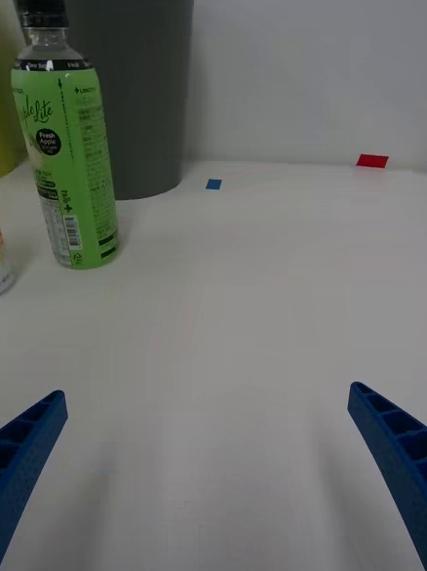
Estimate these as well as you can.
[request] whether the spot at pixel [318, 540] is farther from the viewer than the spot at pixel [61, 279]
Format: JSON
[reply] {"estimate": false}
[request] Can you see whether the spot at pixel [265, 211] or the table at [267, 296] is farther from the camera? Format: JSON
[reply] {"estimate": "spot at pixel [265, 211]"}
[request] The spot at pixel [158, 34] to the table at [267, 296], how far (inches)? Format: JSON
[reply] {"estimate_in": 11}
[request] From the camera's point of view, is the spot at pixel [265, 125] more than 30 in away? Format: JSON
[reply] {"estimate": false}
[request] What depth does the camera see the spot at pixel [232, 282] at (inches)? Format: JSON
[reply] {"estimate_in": 14}
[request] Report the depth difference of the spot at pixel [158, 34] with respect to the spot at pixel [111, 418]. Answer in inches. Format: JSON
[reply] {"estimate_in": 6}
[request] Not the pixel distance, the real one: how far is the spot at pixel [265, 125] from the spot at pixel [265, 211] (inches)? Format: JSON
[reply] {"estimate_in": 8}
